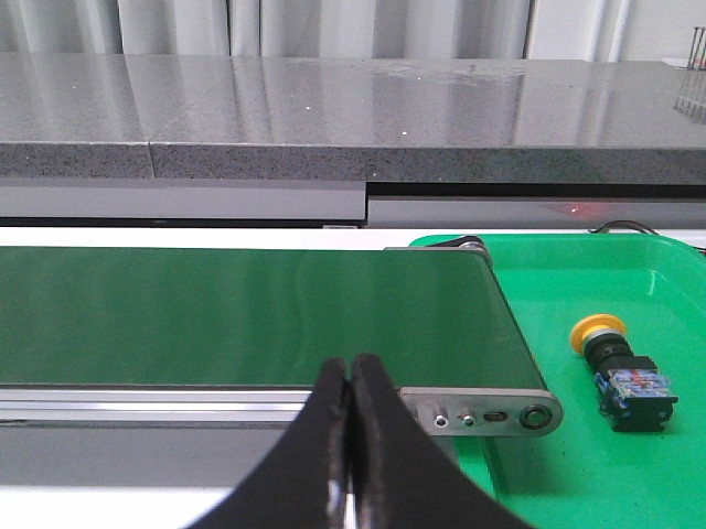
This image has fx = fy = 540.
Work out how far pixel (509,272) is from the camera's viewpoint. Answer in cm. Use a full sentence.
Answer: In camera coordinates, pixel (509,272) has a depth of 50.9 cm.
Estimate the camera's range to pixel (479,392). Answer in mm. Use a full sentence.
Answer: The camera is separated from pixel (479,392) by 266 mm.
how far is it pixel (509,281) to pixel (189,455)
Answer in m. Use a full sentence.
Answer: Going straight from pixel (509,281) to pixel (189,455) covers 0.312 m.
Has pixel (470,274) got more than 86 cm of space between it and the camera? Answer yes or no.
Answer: no
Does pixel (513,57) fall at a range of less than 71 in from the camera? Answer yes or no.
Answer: yes
